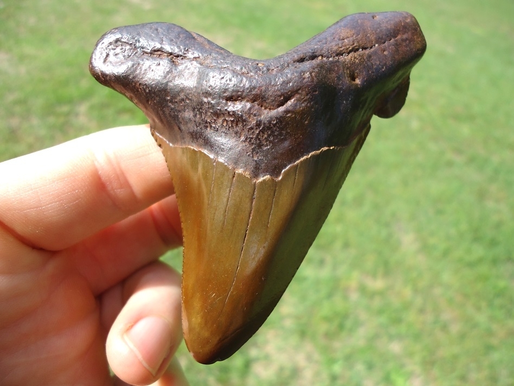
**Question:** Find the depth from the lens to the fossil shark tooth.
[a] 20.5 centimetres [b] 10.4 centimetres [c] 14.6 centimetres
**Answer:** c

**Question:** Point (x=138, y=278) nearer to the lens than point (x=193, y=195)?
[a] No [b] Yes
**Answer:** a

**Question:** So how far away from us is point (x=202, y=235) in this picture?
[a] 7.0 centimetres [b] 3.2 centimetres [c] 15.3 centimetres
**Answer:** c

